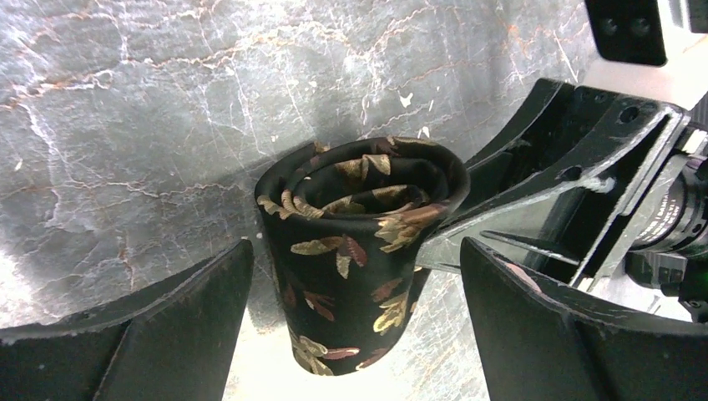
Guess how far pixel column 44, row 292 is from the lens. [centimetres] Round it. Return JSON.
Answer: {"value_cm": 12}
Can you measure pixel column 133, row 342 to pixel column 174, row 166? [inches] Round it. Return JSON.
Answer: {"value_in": 3}
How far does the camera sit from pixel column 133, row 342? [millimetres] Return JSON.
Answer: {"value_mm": 70}
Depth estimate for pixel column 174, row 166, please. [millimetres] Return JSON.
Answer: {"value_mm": 141}
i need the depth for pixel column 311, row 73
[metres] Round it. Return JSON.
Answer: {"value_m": 0.18}
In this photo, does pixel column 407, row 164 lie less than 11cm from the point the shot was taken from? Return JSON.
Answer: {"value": false}
